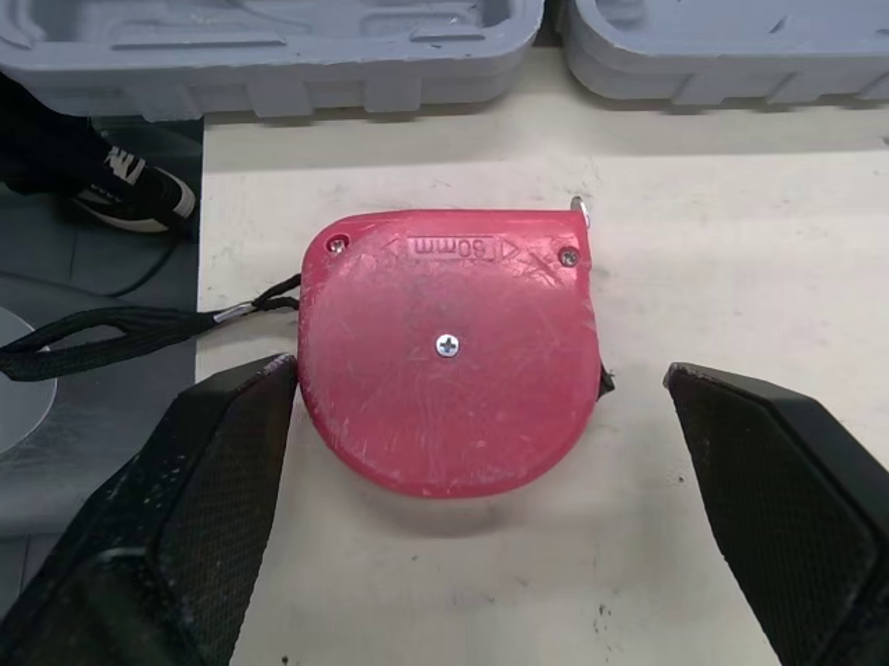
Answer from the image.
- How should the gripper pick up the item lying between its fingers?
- Close on both sides of its case
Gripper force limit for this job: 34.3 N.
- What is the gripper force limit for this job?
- The gripper force limit is 34.3 N.
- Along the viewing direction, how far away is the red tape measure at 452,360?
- 3.6 inches.
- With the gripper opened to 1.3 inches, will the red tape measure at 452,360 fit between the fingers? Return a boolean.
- False
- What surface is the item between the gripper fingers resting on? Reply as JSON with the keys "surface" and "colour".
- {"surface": "tabletop", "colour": "white"}
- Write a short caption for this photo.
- Gripper reaching for a red tape measure
